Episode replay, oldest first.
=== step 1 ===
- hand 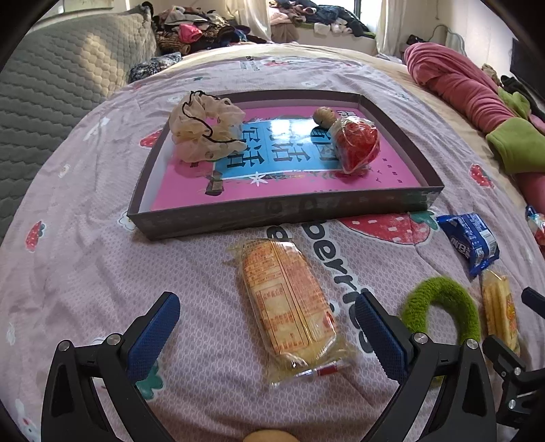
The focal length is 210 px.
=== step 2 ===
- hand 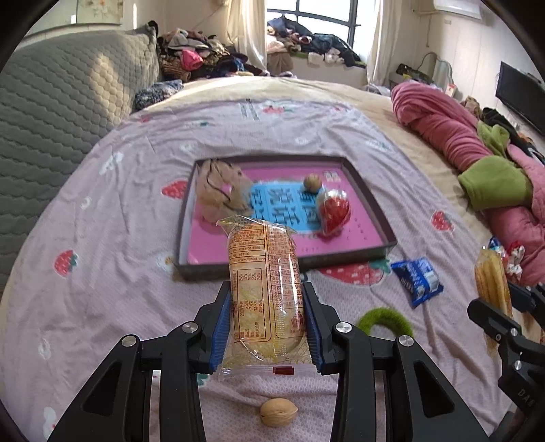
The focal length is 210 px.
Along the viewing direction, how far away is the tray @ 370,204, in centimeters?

33.2 cm

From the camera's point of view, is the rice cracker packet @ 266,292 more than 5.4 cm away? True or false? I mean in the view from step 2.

true

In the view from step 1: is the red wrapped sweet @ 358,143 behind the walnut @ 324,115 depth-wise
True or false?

false

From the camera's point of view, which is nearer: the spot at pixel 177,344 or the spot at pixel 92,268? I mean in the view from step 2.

the spot at pixel 177,344

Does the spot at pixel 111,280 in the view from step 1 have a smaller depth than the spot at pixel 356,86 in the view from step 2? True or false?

true

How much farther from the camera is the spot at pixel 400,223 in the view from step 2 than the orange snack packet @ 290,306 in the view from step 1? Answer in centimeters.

21.6 cm

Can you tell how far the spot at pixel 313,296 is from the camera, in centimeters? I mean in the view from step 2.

10.2 cm

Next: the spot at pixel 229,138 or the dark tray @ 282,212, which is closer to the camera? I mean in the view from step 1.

the dark tray @ 282,212

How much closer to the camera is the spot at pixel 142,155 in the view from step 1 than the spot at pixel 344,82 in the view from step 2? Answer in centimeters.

192.4 cm

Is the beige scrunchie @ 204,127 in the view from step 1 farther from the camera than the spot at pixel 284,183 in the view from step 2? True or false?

false

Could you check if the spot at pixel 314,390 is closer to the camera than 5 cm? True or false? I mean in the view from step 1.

false

